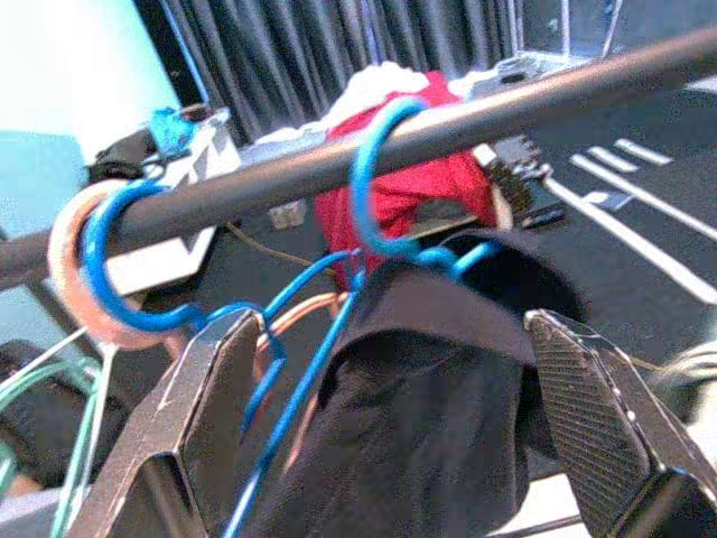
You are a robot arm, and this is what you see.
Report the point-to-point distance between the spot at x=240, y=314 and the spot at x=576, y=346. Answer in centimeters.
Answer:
Roughly 6.8cm.
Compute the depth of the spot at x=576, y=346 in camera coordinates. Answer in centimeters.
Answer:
Roughly 9.0cm.
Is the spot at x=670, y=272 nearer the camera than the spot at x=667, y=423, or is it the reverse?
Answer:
The spot at x=667, y=423.
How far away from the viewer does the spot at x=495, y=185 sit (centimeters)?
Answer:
Roughly 100.1cm.
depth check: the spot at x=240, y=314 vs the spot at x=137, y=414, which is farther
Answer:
The spot at x=240, y=314.
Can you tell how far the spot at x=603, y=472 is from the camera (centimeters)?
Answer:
Roughly 7.7cm.
